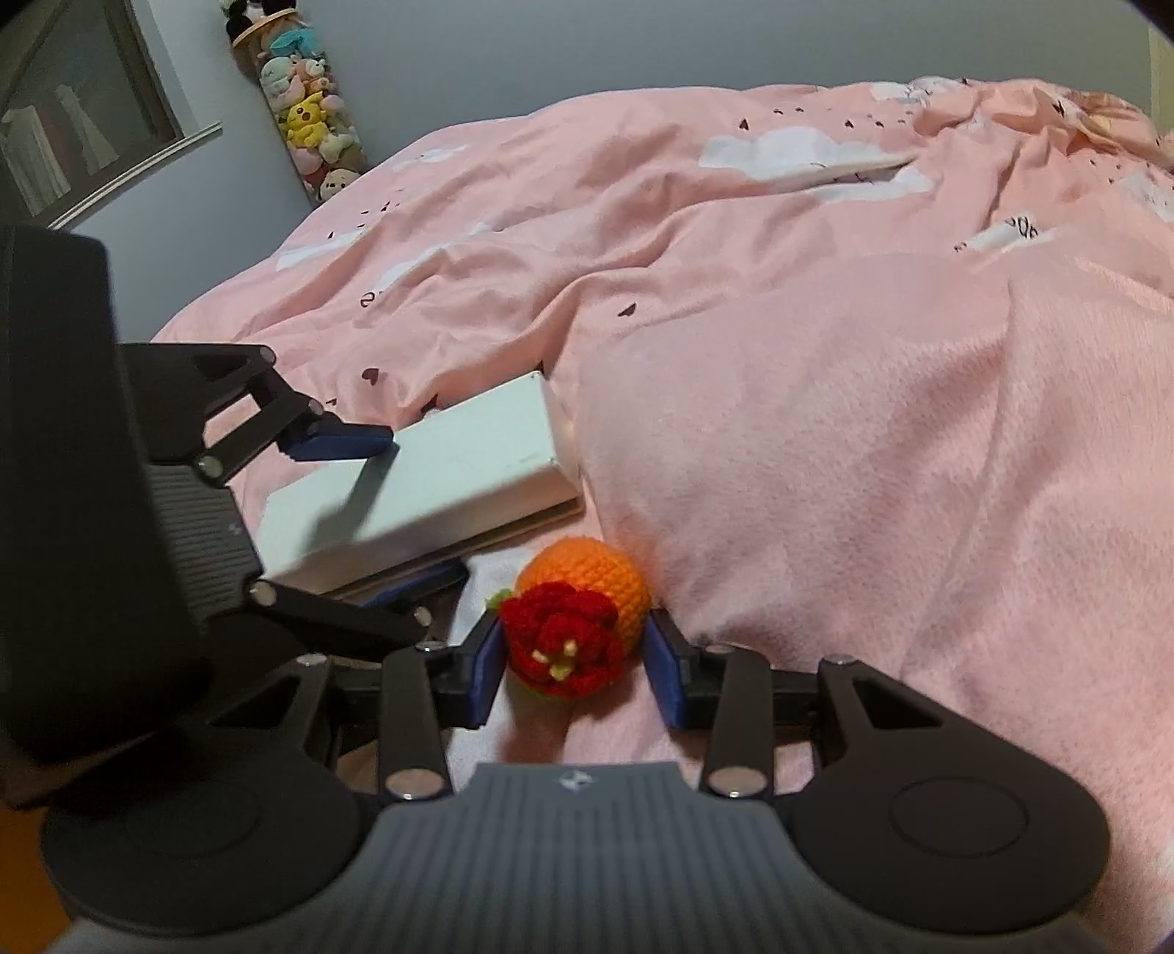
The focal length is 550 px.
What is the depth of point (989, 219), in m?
0.330
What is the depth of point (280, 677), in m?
0.080
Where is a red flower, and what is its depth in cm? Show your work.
Pixel: (564, 647)
Edges: (551, 583), (578, 696)
Apparent size = sqrt((578 - 551)^2 + (696 - 583)^2) = 116 px
Real size ≈ 2.9 cm
Distance from the camera = focal length * real size / apparent size = 550 * 2.9 / 116 = 13.8 cm
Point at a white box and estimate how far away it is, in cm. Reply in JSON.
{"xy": [483, 472], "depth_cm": 19.7}
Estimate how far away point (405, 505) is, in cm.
20.1
